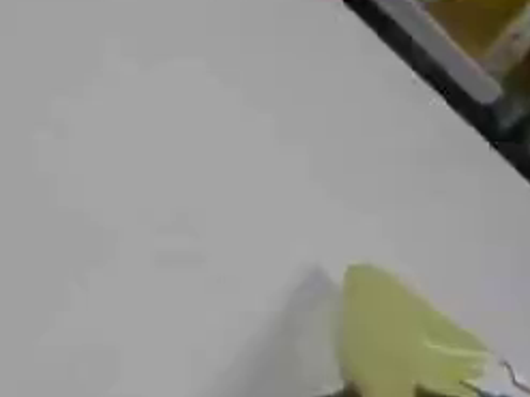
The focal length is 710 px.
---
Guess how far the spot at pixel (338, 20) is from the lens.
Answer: The camera is 18.7 inches from the spot at pixel (338, 20).
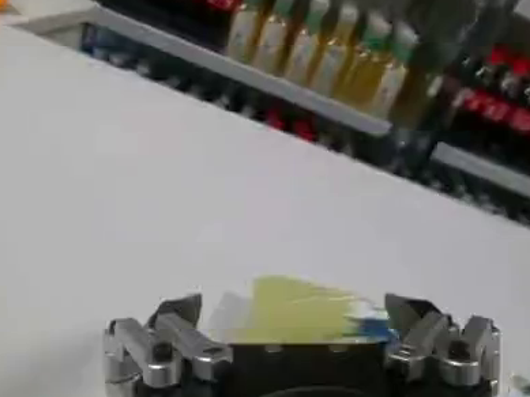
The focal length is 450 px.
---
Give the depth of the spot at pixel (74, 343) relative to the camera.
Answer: Its depth is about 8.7 inches.
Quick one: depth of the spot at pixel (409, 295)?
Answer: 14.4 inches or so.
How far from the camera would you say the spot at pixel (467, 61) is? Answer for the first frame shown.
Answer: 38.8 inches.
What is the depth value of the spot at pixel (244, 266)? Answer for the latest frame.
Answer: 12.6 inches.
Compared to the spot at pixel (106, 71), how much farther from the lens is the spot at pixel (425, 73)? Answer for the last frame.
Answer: 17.1 inches behind.
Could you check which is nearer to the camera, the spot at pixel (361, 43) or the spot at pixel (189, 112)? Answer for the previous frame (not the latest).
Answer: Should be the spot at pixel (189, 112).
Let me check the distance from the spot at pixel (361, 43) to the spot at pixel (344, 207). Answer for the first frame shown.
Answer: Best guess: 7.6 inches.
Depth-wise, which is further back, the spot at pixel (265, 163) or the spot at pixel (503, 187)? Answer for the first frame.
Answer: The spot at pixel (503, 187) is more distant.
